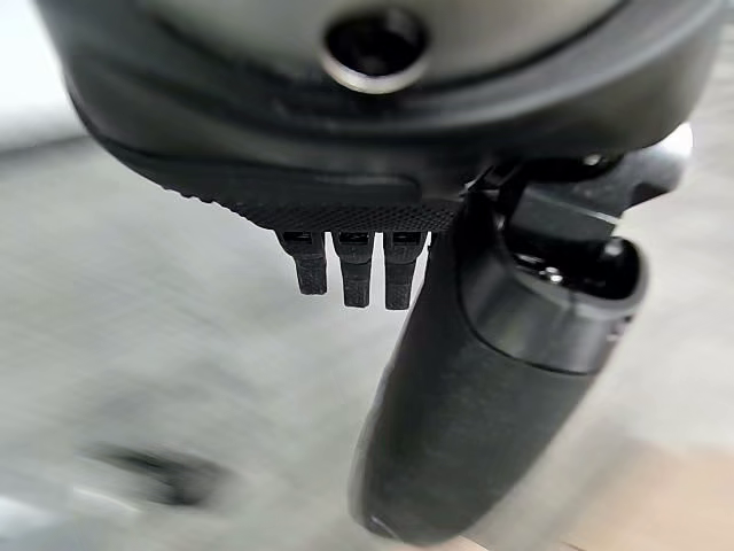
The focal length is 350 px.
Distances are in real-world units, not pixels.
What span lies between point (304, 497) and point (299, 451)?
0.241 feet

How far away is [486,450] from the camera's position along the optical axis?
7.0cm

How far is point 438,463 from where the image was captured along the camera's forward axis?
76 mm

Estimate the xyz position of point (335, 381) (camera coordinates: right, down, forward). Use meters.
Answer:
(-0.088, 0.170, 0.638)

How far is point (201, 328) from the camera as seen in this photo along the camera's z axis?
22.14 inches

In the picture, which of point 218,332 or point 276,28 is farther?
point 218,332

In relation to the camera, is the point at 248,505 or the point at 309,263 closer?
the point at 309,263

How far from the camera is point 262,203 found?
6.9 cm

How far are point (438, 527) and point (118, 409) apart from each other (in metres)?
0.580

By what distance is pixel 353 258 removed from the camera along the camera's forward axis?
132 mm

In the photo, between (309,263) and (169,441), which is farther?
(169,441)

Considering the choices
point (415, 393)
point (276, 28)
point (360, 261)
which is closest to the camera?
point (276, 28)

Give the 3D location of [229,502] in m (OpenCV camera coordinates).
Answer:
(-0.236, 0.327, 0.535)

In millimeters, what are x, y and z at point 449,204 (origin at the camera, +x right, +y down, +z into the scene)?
(13, -17, 69)

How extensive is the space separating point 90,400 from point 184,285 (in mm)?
200

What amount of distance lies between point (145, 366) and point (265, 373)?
6.83 inches

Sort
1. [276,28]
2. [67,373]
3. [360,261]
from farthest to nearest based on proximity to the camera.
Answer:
[67,373] → [360,261] → [276,28]

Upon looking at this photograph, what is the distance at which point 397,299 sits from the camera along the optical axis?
16.9 centimetres

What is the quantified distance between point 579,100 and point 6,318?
0.681 m

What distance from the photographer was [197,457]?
0.528 meters

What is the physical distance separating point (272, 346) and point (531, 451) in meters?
0.582

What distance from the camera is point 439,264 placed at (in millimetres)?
68

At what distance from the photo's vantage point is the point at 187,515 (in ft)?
1.671
